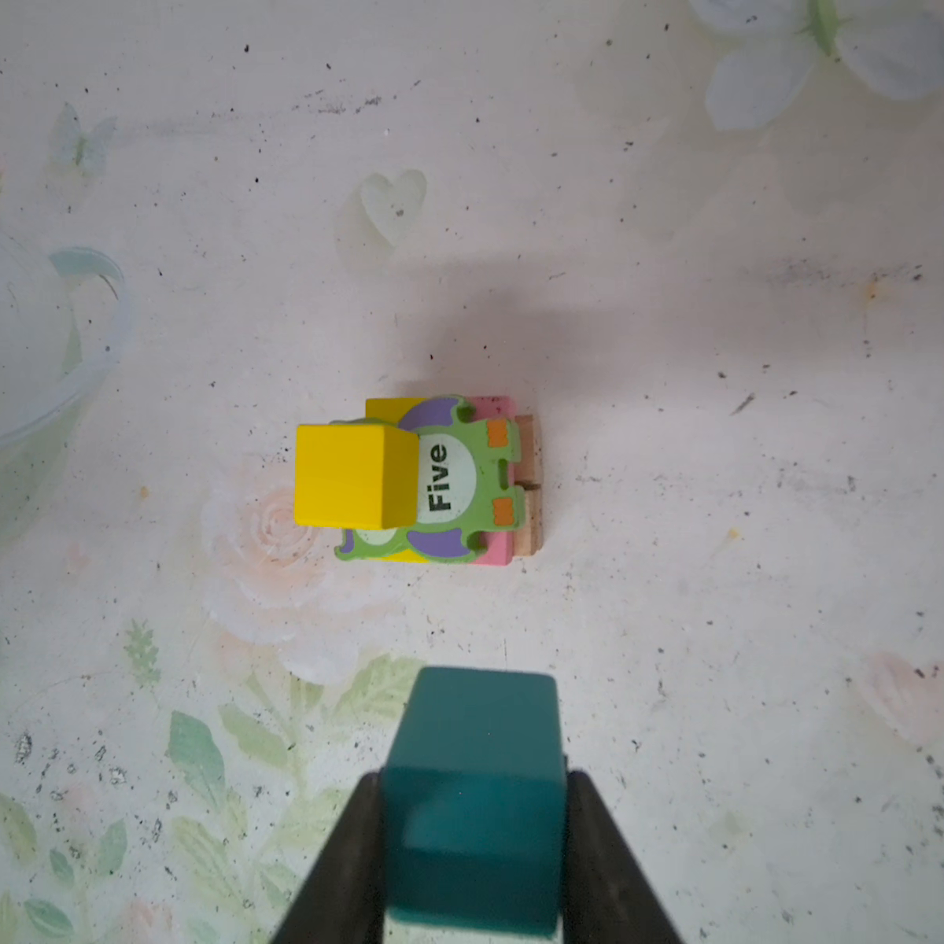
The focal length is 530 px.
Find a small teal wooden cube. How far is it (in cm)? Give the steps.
Location: (475, 772)
Edges: (383, 795), (565, 805)
Apparent size = √((565 − 383)² + (805 − 795)²) = 182 px
Actual size ≈ 2.9 cm
Depth = focal length × actual size ÷ apparent size = 530 × 2.9 ÷ 182 = 8.4 cm
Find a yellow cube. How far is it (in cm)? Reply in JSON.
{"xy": [355, 460], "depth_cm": 15.9}
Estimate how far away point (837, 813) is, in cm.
21.1
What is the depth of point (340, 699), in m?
0.26
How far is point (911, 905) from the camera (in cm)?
20.6
